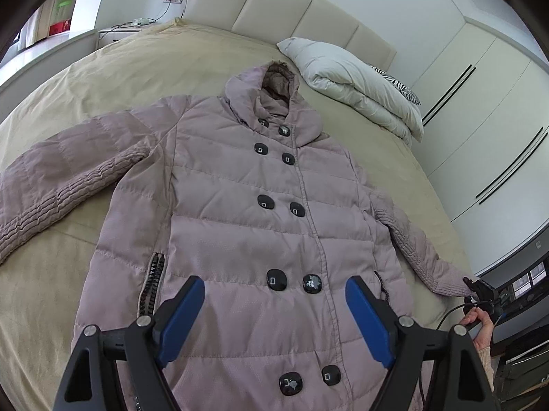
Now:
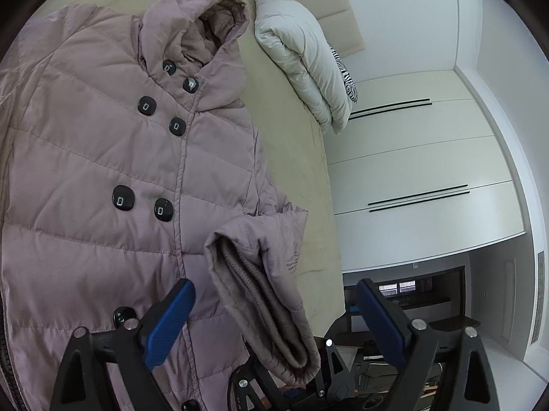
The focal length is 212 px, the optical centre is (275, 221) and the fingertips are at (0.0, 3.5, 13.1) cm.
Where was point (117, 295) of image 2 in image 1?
[270, 258]
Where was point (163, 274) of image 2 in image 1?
[306, 247]
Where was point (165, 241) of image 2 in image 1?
[303, 227]
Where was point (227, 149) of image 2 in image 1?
[331, 167]
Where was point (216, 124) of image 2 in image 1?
[315, 152]
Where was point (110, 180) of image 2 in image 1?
[253, 191]
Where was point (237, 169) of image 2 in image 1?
[344, 180]
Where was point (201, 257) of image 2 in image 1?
[334, 239]
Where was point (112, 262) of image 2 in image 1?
[265, 236]
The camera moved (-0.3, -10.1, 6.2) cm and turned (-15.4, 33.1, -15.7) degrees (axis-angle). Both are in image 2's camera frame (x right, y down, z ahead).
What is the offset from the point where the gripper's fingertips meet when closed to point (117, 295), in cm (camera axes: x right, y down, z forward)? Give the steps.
Match in image 1: (270, 258)
Lens distortion: too large to triangulate
Depth by eye ≈ 13.5 cm
Right of the camera ≈ -13.4 cm
Down from the camera ≈ 6.3 cm
From the fingertips = (right, down, depth) - fingertips = (-13.4, 6.3, 13.5) - (0.0, 3.5, 13.1) = (-13.4, 2.8, 0.4) cm
Would the fingertips close on that exact spot? no
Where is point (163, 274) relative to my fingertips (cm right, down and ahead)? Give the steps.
Match in image 1: (306, 247)
Lens distortion: significant, but it mostly cancels in the depth
With the camera's turn undone = (306, 247) rotated by (15.4, -33.1, 15.7) degrees = (177, 178)
Shift in y = 178 - 274 = -96 px
Pixels from centre = 178 - 221 = -43 px
Depth = (focal length · move down - pixels from centre · move ahead) / shift = (212 · (-10.1) - (-43) · 6.2) / (-96) = (-2141.2 - (-266.6)) / (-96) = -1874.6 / (-96) = 19.5 cm
Right of the camera ≈ -11.7 cm
Down from the camera ≈ 5.6 cm
From the fingertips = (right, down, depth) - fingertips = (-11.7, 5.6, 19.5) - (0.0, 3.5, 13.1) = (-11.7, 2.1, 6.4) cm
Would the fingertips close on that exact spot? no
